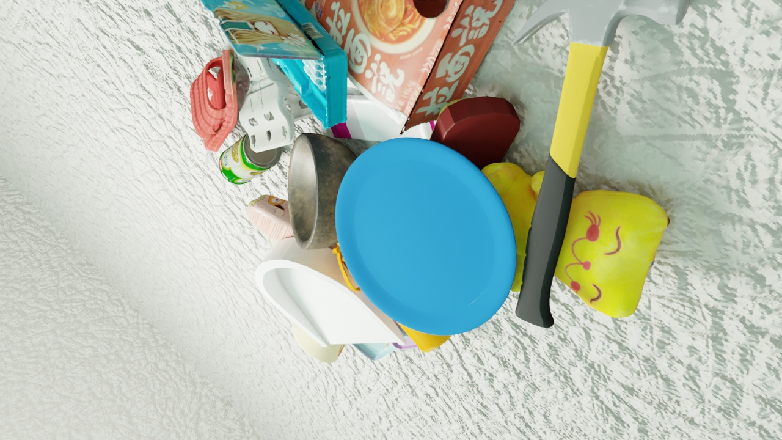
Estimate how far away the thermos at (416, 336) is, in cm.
86.2
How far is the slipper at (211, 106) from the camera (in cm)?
88.2
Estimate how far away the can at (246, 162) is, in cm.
93.4
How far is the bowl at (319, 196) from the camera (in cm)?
78.7
